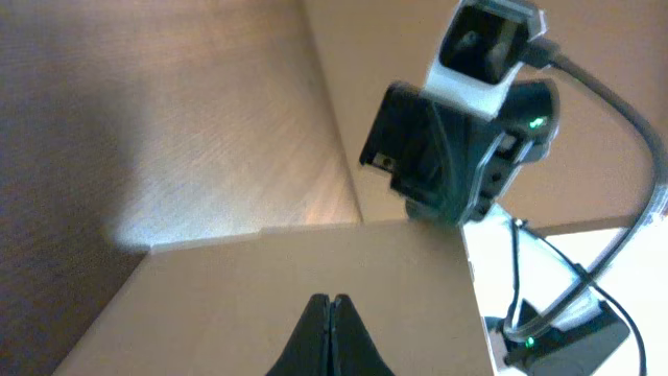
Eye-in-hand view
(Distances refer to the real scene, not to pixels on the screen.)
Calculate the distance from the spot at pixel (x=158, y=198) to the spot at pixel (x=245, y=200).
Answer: Straight line: 13.6 centimeters.
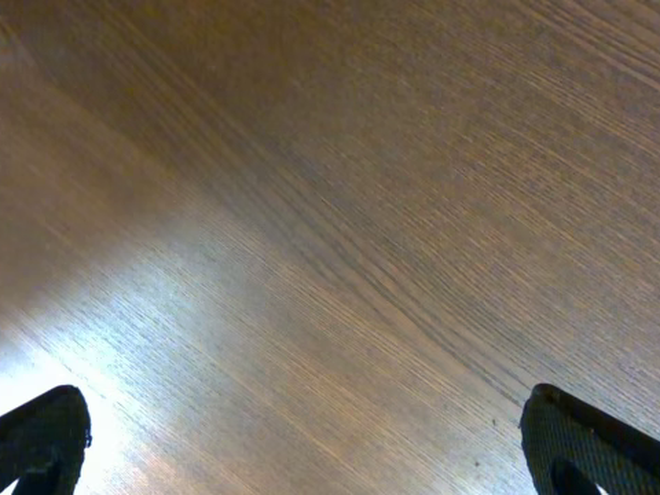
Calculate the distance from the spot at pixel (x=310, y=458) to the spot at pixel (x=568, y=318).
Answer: Straight line: 18.7 centimeters.
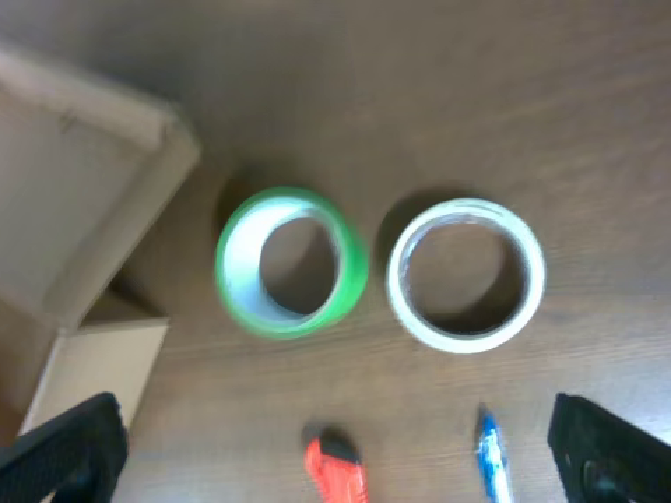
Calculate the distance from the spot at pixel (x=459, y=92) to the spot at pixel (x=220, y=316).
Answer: Straight line: 23.7 centimeters.
